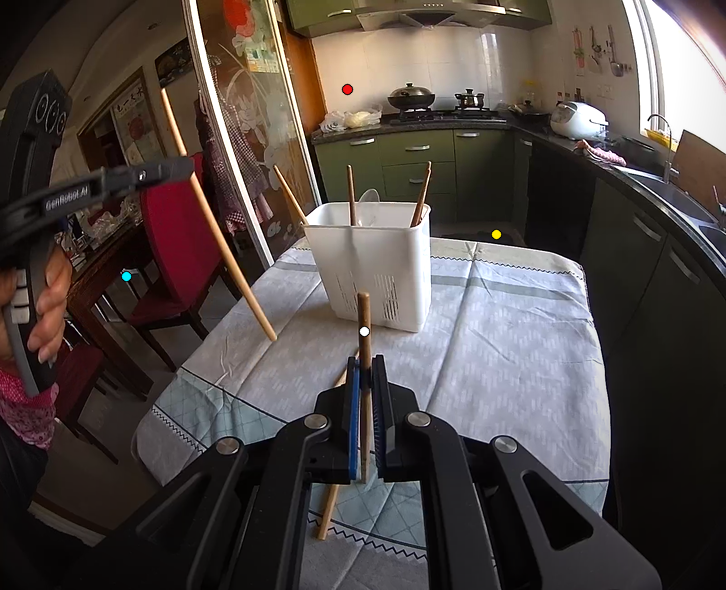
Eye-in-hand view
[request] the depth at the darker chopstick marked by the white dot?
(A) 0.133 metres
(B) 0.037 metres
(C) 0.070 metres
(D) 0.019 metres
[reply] A
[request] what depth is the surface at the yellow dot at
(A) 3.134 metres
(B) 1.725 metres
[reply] B
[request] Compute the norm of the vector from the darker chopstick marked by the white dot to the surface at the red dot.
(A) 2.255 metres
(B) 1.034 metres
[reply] A
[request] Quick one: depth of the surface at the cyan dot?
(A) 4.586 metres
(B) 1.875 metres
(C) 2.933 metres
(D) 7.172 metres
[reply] B
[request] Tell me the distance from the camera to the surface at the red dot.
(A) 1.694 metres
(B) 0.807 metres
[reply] A
